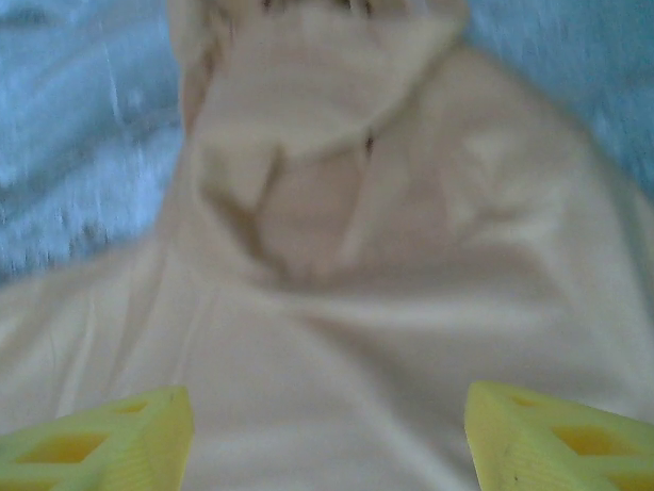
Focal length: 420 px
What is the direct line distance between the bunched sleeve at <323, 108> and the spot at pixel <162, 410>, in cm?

13.0

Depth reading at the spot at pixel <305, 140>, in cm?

17.1

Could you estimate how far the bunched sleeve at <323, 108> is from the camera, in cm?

16.9

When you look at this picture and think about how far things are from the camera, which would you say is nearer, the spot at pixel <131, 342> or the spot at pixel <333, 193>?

spot at pixel <333, 193>

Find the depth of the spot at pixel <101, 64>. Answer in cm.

19.7

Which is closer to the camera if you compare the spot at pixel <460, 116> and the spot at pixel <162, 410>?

spot at pixel <162, 410>

